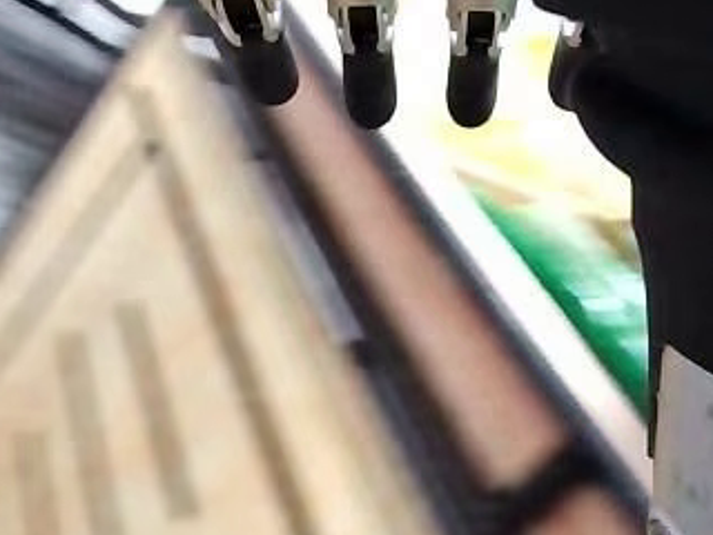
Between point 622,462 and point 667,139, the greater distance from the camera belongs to point 622,462.
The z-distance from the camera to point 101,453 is 63 centimeters.
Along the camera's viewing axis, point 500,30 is 15 centimeters out.
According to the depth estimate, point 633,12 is 6 centimeters from the camera.
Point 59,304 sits 78 centimeters from the camera.
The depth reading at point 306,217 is 50 centimeters.
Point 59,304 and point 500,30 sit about 73 centimeters from each other.
